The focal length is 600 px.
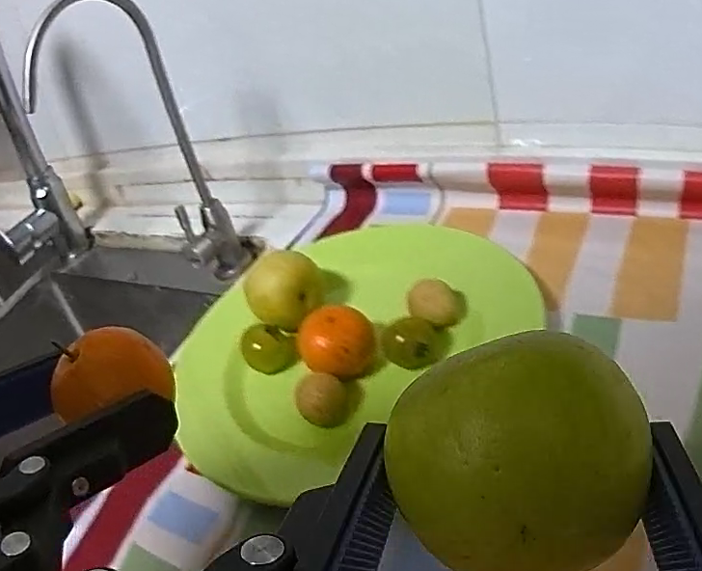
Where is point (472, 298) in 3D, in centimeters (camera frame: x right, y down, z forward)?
(7.1, 0.8, 34.2)

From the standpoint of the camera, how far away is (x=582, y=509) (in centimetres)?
8.0

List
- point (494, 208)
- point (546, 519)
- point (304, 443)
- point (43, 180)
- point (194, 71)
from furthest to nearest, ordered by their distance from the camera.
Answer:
point (43, 180)
point (194, 71)
point (494, 208)
point (304, 443)
point (546, 519)

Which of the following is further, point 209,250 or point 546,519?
point 209,250

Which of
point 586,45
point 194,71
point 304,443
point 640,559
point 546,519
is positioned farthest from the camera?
point 194,71

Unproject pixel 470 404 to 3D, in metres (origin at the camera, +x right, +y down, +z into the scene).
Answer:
(0.018, 0.018, 0.089)

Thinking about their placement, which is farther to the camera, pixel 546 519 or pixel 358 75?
pixel 358 75

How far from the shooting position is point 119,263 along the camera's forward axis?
593mm

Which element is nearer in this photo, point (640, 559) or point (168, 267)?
point (640, 559)

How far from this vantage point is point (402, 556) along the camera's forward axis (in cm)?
23.4

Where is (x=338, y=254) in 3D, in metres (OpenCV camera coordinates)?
(-0.009, -0.021, 0.413)

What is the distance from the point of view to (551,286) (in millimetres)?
344

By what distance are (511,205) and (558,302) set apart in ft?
0.38

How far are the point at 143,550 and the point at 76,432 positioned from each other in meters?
0.17

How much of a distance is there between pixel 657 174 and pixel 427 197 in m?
0.18

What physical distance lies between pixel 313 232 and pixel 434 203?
3.99 inches

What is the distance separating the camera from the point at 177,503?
0.29m

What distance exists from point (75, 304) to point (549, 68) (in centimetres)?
48.7

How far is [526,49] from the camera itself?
14.54 inches

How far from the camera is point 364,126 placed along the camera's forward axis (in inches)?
18.68

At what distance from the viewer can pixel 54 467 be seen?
13.0cm

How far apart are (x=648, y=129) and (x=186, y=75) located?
1.362 feet

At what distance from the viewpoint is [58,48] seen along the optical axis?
24.01 inches
